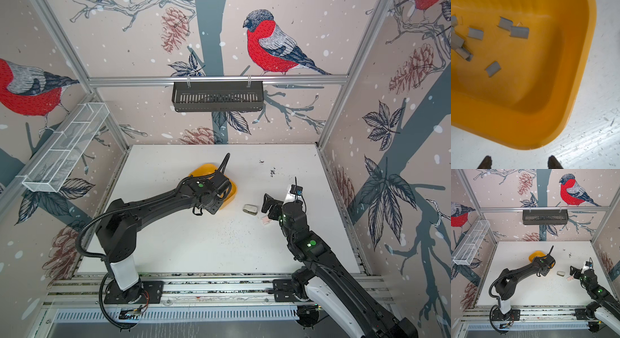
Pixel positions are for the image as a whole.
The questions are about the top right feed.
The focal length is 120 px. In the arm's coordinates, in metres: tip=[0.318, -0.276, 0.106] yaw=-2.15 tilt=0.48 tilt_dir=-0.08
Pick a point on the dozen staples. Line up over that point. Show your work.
Dozen staples: pixel (475, 33)
Spot straight below the gripper: (531, 126)
Offset right in the picture: about -0.085 m
Offset up in the picture: about 0.136 m
Picture right, in the arm's axes = (cos(yaw), sin(yaw)) = (cos(-2.15), sin(-2.15)) = (-0.547, -0.837)
Picture up, in the arm's axes = (-sin(yaw), cos(yaw)) = (0.837, -0.547)
Move = offset right * picture right + offset up * picture up = -0.085 * (-0.547, -0.837) + 0.136 * (0.837, -0.547) = (0.160, -0.003) m
New position = tip + move = (0.318, -0.276) + (0.160, -0.003) = (0.478, -0.279) m
Distance to move = sqrt(0.160^2 + (-0.003)^2) = 0.160 m
Already lined up (within 0.02 m)? 0.160 >= 0.02, so no
